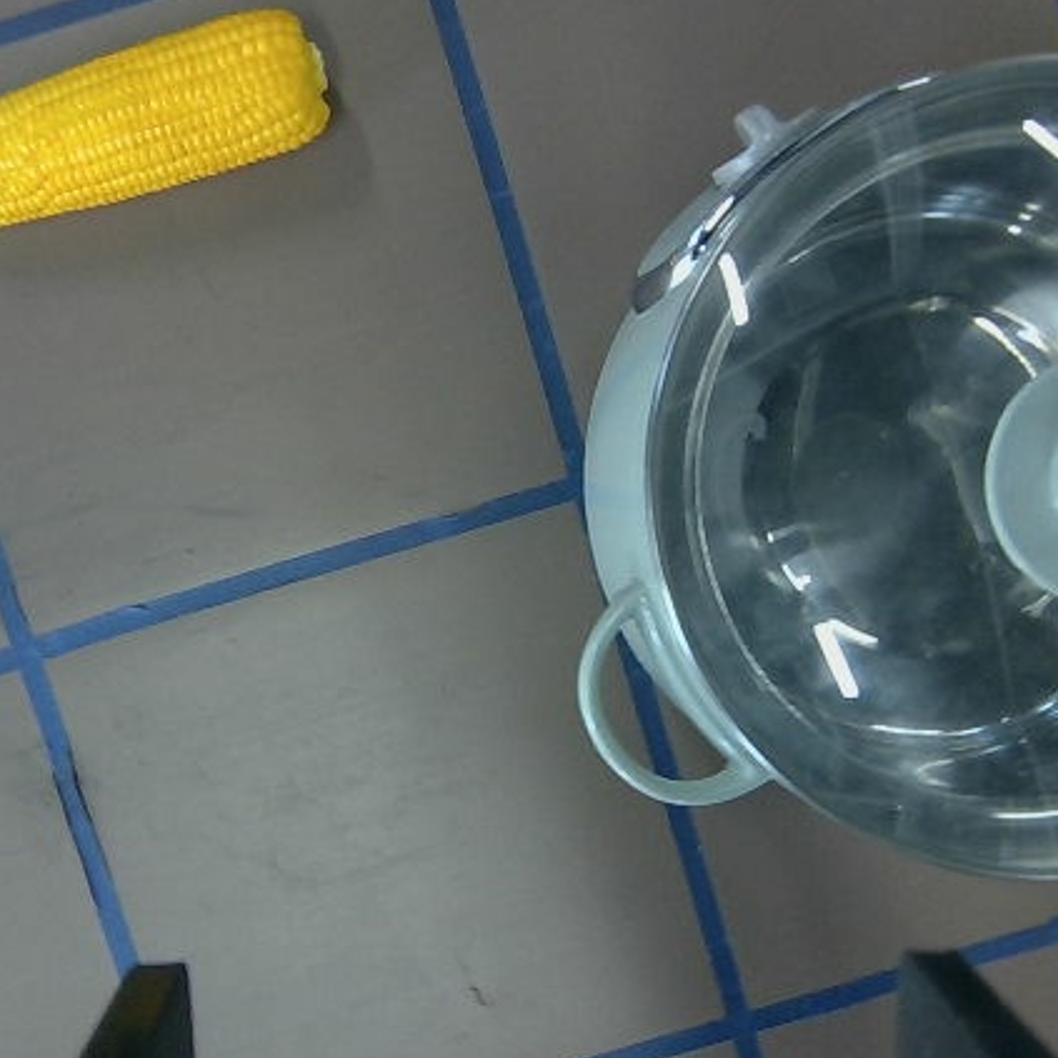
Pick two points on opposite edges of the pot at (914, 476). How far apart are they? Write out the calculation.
True size ≈ 22.8 cm
Edges: (907, 83), (907, 849)
Size in pixels = 849 - 83 = 766 px
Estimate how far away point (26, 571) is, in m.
0.47
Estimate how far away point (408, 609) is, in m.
0.47
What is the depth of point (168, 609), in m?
0.47
